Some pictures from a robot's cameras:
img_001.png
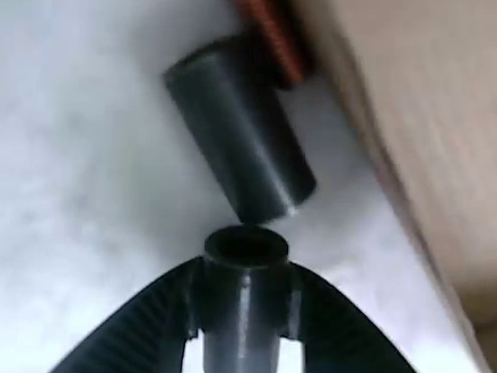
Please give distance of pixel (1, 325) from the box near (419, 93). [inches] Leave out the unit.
4.6

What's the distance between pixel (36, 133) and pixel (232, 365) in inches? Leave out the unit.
2.7

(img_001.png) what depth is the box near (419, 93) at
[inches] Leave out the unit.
4.6

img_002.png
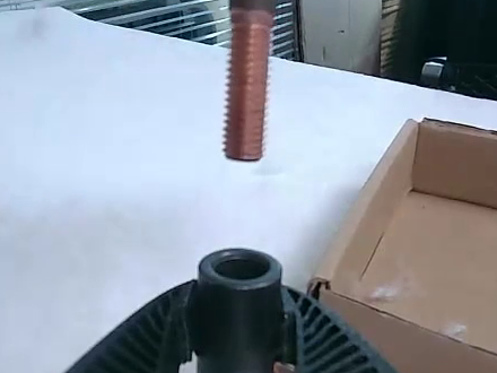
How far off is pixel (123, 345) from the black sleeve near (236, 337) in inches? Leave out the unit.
1.0

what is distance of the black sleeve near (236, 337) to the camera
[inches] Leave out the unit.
4.4

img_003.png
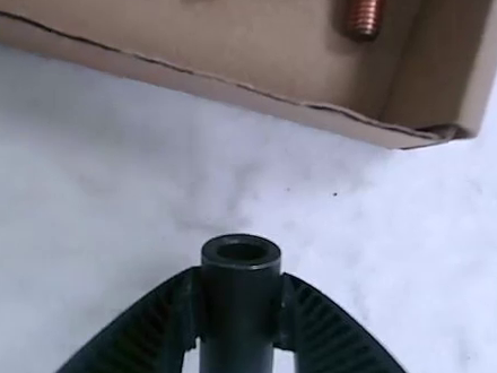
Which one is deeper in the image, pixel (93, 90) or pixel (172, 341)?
pixel (93, 90)

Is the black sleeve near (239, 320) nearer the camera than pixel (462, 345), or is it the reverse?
black sleeve near (239, 320)

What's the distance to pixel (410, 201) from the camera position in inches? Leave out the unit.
6.2

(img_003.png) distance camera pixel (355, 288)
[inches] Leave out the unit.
6.1

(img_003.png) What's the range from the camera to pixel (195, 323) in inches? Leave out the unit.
4.9

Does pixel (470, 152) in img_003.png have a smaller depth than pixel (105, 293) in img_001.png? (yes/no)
no

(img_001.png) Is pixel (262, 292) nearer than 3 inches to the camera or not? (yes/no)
no

